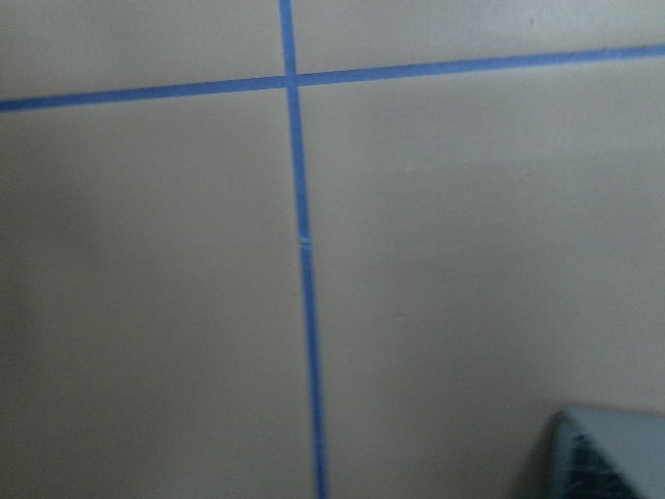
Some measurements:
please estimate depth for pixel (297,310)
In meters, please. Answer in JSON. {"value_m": 0.405}
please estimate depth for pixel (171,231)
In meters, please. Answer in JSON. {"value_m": 0.404}
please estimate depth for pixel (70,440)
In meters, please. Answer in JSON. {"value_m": 0.403}
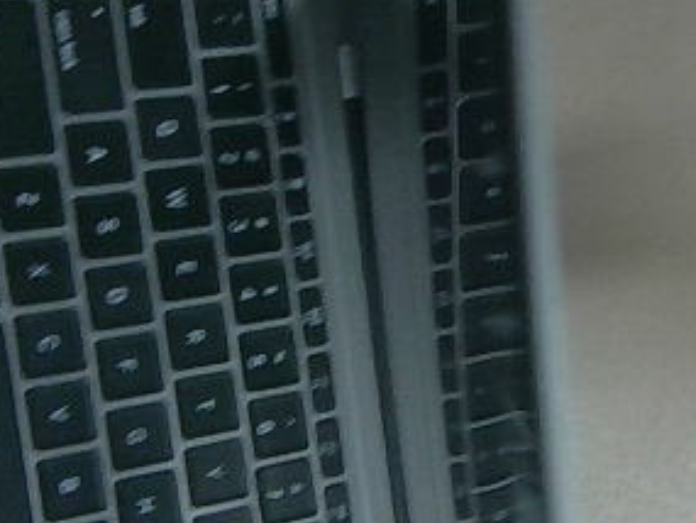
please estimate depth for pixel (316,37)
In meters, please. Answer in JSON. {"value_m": 0.333}
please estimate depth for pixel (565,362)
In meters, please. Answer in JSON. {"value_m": 0.360}
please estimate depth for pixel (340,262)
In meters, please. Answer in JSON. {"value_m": 0.337}
